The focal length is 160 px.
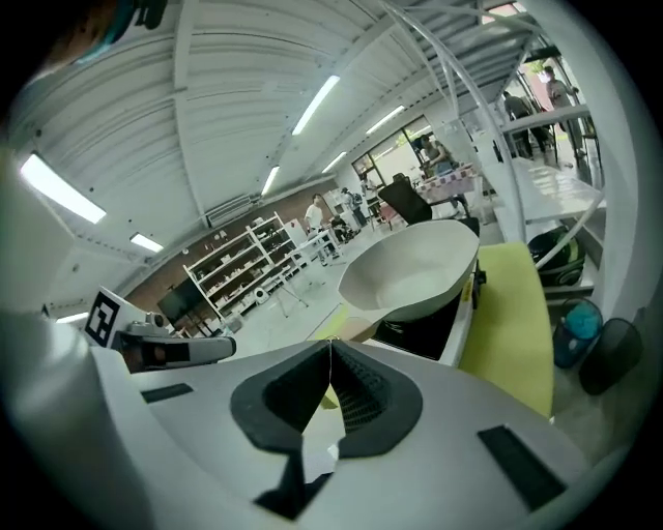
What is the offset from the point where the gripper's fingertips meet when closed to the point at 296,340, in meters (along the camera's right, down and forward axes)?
(-0.404, 0.880, 1.659)

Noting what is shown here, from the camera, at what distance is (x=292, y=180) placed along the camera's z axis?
4.606 m

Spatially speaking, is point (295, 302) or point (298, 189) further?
point (298, 189)

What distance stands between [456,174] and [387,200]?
1231 millimetres

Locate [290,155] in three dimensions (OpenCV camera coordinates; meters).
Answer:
(-1.019, -2.753, 3.451)

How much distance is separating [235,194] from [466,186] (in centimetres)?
479.1

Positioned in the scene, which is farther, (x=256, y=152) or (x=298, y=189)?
(x=298, y=189)

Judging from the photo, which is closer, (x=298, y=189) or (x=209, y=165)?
(x=209, y=165)

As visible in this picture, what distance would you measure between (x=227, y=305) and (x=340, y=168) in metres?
5.585

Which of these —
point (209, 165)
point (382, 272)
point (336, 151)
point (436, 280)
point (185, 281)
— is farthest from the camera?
point (336, 151)

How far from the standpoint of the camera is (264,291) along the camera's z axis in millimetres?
3956

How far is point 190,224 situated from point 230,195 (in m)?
1.244

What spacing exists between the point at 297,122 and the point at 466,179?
97.62 inches

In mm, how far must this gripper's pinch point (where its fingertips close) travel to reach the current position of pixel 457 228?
343

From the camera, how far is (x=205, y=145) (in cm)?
156.8

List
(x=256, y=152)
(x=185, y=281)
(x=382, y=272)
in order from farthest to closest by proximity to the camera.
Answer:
1. (x=185, y=281)
2. (x=256, y=152)
3. (x=382, y=272)

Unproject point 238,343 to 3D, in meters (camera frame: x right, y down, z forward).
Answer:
(-1.752, 1.523, 2.540)

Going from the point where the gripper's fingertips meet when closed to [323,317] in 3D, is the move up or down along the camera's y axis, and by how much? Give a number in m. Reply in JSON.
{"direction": "down", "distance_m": 0.626}

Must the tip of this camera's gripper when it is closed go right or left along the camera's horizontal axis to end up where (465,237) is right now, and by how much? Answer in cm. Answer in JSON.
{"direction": "right", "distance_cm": 26.8}

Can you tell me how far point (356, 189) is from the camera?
510.1 cm

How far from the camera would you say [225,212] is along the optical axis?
3632mm

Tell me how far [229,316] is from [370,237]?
417.1cm

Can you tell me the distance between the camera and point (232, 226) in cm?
394.9

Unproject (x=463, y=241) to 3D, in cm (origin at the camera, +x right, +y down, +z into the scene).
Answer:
(26.3, -4.3, 25.2)

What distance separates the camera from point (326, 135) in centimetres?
331.5

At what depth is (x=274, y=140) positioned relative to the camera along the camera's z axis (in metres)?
2.502

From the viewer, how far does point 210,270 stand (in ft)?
11.527
